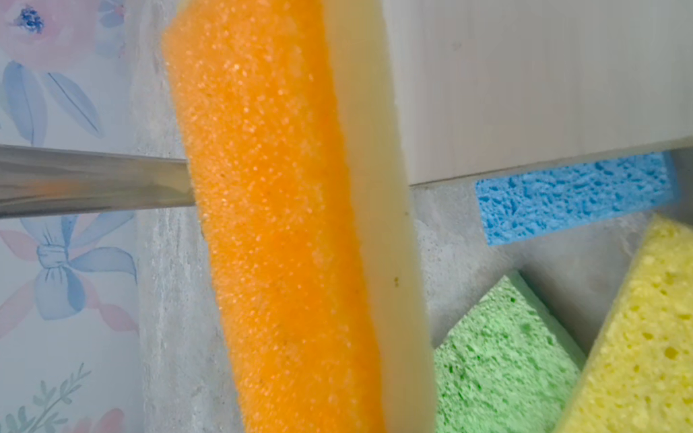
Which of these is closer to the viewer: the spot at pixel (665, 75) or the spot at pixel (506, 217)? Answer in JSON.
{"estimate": "spot at pixel (665, 75)"}
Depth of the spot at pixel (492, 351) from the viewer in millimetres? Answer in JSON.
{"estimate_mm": 203}
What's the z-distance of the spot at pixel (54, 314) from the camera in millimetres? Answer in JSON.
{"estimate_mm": 562}
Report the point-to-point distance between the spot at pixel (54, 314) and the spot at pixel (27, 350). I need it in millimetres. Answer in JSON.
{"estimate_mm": 44}
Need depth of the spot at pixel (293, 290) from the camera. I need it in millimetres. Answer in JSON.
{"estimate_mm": 101}
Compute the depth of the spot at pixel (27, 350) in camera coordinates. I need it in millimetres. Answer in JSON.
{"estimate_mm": 543}
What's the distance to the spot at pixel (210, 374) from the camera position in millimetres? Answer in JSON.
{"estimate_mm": 442}
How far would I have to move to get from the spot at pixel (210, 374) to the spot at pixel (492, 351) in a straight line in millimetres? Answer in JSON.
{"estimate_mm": 320}
